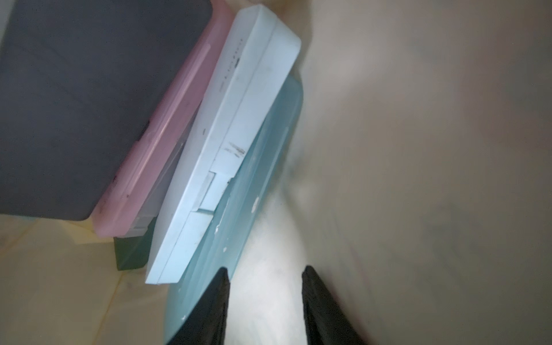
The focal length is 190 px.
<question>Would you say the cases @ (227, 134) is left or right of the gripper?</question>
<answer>Pretty sure it's left.</answer>
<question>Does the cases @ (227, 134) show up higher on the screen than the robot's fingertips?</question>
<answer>Yes.</answer>
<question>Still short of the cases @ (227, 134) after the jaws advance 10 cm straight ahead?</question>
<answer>no</answer>
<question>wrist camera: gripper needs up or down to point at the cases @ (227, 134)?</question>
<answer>The answer is up.</answer>
